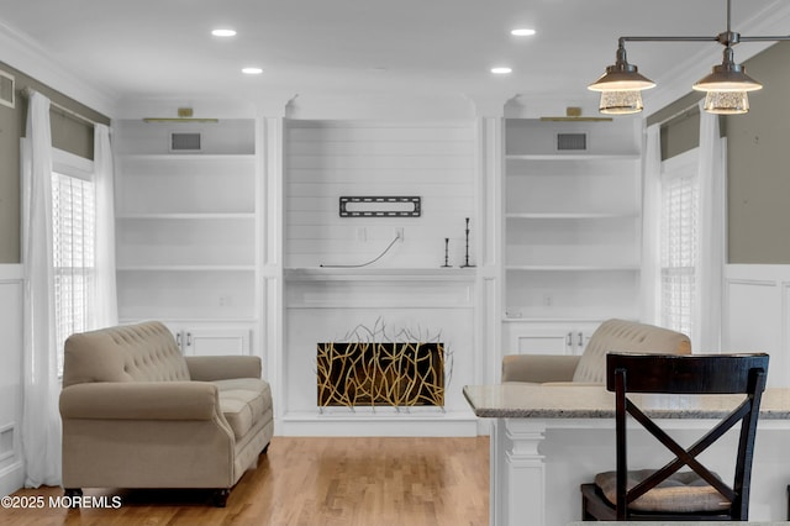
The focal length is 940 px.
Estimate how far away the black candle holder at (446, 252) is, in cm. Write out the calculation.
Opposite edges: (446, 237), (446, 267)
Real size ≈ 25.2 cm
Size in the image = 267 − 237 = 30 px
Depth = focal length × real size ÷ size in the image = 940 × 25.2 ÷ 30 = 789.6 cm
